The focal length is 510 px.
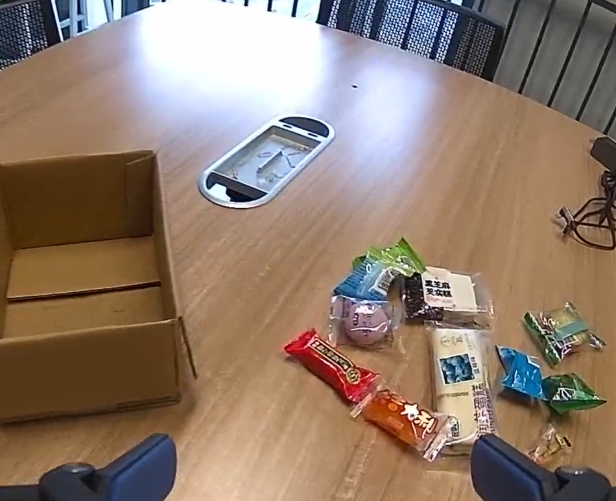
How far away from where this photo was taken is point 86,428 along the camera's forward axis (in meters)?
0.34

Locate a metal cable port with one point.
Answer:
[266,160]

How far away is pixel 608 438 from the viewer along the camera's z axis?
0.39 metres

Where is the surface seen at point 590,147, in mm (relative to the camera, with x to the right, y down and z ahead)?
(541, -217, 875)

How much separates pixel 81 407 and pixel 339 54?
84.4cm

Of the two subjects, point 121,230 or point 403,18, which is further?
point 403,18

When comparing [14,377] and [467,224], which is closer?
[14,377]

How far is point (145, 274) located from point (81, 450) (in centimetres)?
17.6

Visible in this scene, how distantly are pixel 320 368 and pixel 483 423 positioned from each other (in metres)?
0.14

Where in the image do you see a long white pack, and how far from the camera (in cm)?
[459,381], 38.8 cm

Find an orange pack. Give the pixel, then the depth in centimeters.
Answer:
[405, 420], 35.4 centimeters

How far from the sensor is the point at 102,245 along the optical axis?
1.546 feet

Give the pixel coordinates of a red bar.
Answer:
[330, 364]

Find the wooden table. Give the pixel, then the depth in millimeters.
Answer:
[302,65], 893 millimeters

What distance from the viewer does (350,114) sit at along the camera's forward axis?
2.517 ft

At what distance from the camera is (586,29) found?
4.814 ft

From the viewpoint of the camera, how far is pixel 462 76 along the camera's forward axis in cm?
99.9

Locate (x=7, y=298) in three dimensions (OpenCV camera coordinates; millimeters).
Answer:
(-266, 34, 396)

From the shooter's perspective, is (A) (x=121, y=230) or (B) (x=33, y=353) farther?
(A) (x=121, y=230)

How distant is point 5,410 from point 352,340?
0.932ft

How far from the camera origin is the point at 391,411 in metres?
0.36

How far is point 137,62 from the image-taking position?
830 mm
